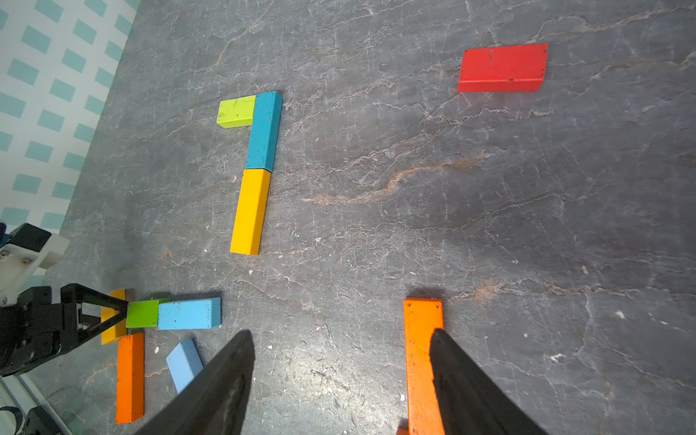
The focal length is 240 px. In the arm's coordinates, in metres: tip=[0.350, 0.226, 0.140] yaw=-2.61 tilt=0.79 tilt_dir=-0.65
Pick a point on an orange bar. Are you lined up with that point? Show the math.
Orange bar: at (422, 339)
Spot straight below the gripper: (397, 311)
Offset right in the picture ≈ 0.020 m
Offset up in the picture ≈ -0.017 m
Picture right, in the arm's axes = (cos(yaw), sin(yaw)) = (cos(-2.61), sin(-2.61)) = (-0.862, -0.507)
Picture up, in the arm's axes = (-sin(yaw), cos(yaw)) = (0.507, -0.862)
Move = offset right × picture right + offset up × picture up = 0.020 × (-0.862, -0.507) + (-0.017) × (0.507, -0.862) = (-0.026, 0.005) m
New position = tip + move = (0.350, 0.226) + (-0.026, 0.005) = (0.324, 0.231) m
Distance to move = √((-0.026)² + 0.005²) = 0.026 m
Lined up (within 0.02 m)? 0.026 ≥ 0.02, so no
